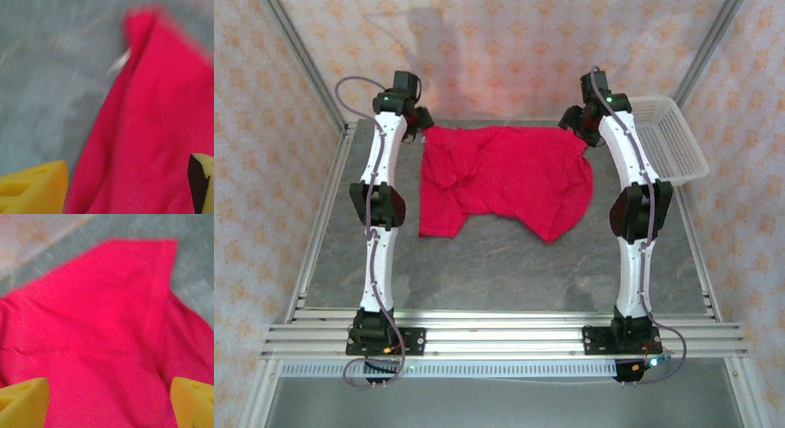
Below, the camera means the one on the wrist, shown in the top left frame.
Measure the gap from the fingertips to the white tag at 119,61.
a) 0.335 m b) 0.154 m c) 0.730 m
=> b) 0.154 m
